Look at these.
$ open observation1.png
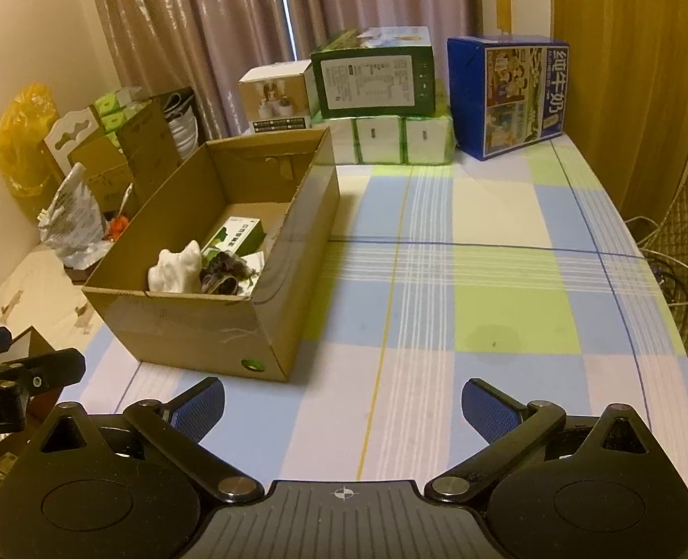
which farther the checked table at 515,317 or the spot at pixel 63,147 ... the spot at pixel 63,147
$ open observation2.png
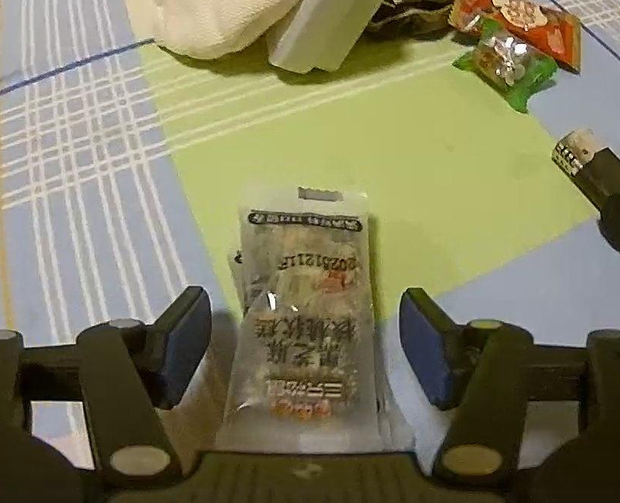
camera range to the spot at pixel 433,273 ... 19 centimetres
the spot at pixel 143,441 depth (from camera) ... 7 centimetres
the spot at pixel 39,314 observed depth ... 18 centimetres
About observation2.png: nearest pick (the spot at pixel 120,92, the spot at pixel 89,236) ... the spot at pixel 89,236
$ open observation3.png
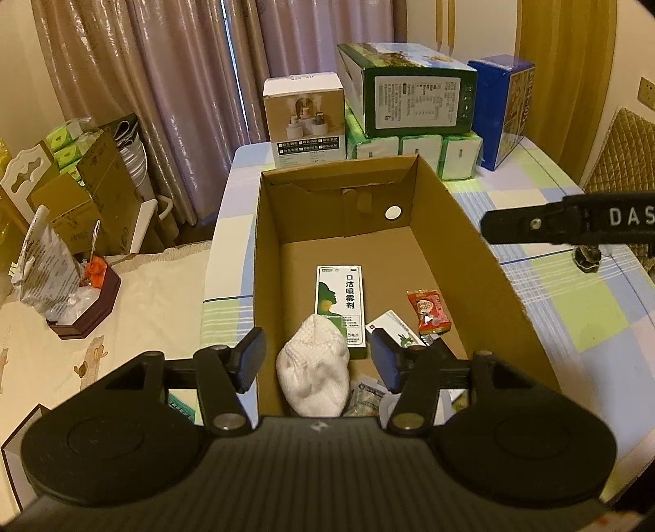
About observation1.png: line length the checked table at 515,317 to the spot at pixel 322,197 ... 29 centimetres
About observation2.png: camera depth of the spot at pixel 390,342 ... 18 centimetres
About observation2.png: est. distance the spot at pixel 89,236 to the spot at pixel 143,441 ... 15 centimetres
